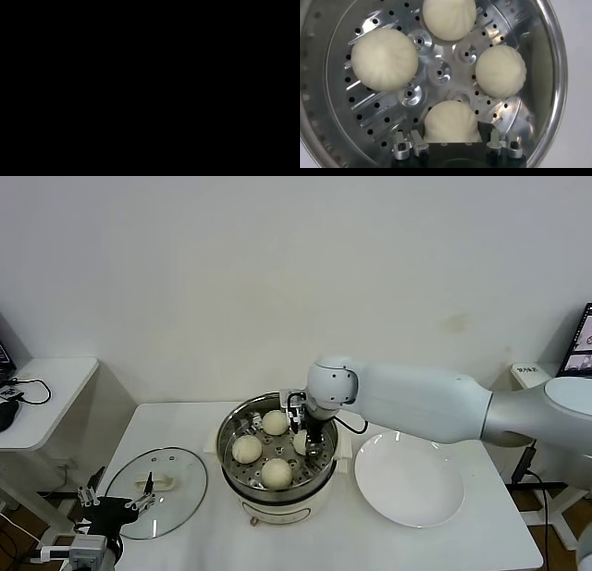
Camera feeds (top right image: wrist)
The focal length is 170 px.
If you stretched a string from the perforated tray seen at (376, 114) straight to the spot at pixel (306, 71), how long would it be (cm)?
8.7 cm
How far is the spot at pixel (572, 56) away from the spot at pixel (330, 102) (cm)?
50.9 cm
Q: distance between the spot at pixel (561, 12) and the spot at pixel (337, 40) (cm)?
53.1 cm
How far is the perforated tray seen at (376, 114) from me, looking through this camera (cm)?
21.5 cm
